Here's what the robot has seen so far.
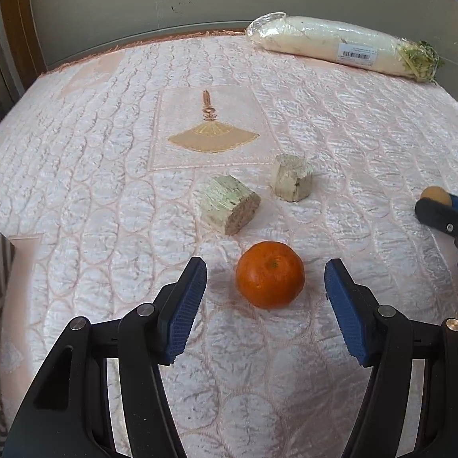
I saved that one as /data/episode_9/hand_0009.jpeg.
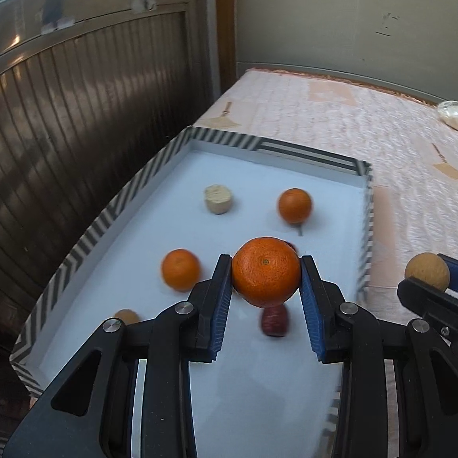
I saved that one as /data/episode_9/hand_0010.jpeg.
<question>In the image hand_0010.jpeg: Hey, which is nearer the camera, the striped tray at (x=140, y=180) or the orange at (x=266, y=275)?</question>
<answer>The orange, it seems.</answer>
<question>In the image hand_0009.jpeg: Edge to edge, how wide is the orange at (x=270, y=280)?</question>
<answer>About 3.3 cm, judging by the image.</answer>
